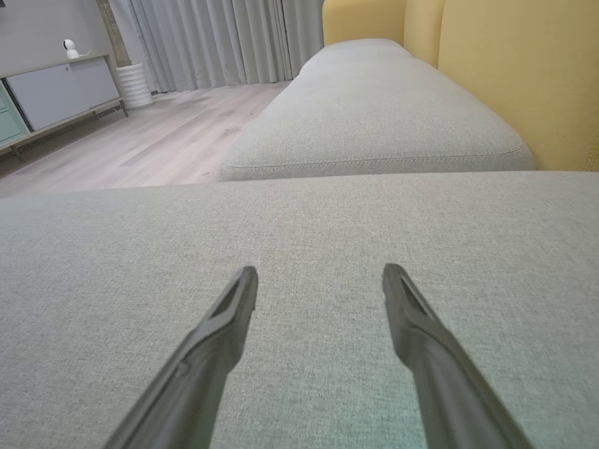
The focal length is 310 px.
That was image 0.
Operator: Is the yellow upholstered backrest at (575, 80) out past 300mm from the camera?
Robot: yes
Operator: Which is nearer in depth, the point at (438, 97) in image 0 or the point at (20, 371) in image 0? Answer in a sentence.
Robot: Looking at the point at (438, 97) in image 0 and the point at (20, 371) in image 0, the camera sits closer to the point at (20, 371) in image 0.
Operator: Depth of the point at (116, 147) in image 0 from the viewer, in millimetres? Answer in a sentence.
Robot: The camera is separated from the point at (116, 147) in image 0 by 2009mm.
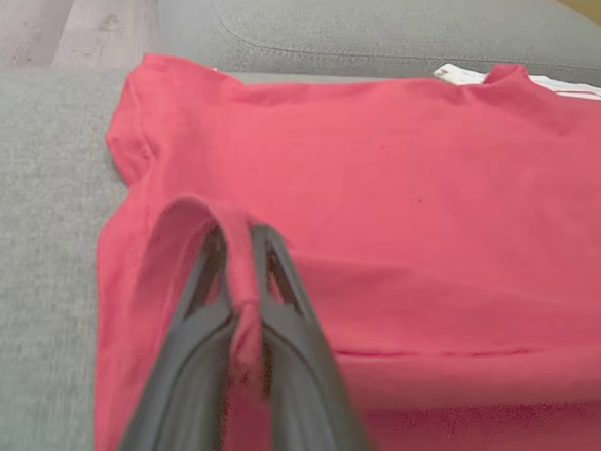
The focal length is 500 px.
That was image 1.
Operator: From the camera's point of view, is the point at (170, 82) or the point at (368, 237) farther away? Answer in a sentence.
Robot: Depth comparison of the point at (368, 237) and the point at (170, 82): the farther is the point at (170, 82).
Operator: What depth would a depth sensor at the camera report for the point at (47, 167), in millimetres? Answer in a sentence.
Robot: The camera is separated from the point at (47, 167) by 195mm.
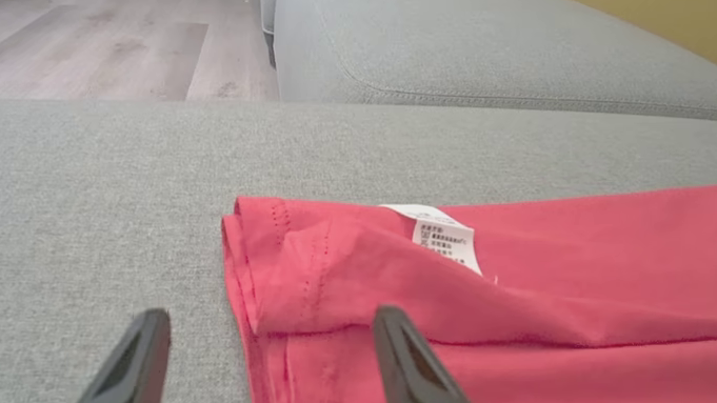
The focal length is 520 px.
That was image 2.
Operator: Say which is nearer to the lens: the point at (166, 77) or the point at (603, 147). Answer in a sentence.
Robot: Between the point at (166, 77) and the point at (603, 147), the one that comes first in depth is the point at (603, 147).
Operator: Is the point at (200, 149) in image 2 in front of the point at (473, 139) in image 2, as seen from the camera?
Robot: yes
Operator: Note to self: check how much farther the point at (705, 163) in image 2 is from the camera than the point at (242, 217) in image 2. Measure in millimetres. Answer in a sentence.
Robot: Taking the point at (242, 217) in image 2 as the reference, the point at (705, 163) in image 2 is farther away by 152mm.
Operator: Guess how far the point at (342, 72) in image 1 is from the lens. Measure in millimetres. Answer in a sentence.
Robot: Seen from the camera, the point at (342, 72) in image 1 lies at a depth of 493mm.
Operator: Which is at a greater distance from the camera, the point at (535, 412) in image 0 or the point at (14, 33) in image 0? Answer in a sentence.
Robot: Looking at the point at (535, 412) in image 0 and the point at (14, 33) in image 0, the one further back is the point at (14, 33) in image 0.
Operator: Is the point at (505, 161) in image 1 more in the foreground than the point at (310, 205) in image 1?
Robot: no
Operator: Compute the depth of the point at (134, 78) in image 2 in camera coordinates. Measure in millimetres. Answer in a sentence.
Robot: The image puts the point at (134, 78) in image 2 at a depth of 1518mm.
